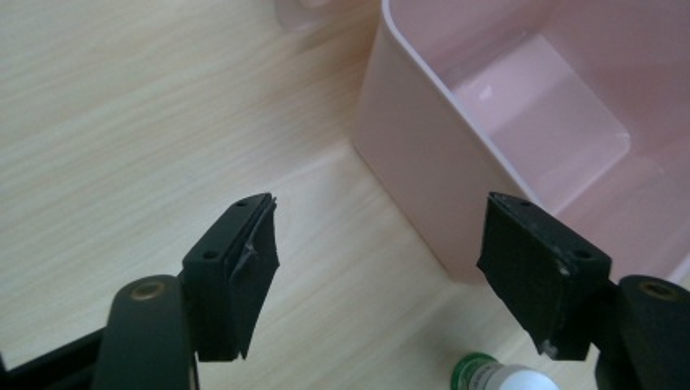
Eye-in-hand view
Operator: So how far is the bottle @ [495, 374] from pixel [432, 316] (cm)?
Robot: 5.7cm
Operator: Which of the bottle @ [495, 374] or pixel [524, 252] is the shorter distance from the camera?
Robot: Pixel [524, 252]
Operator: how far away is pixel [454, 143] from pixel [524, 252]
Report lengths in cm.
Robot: 7.4cm
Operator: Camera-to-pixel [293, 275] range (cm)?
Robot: 23.2cm
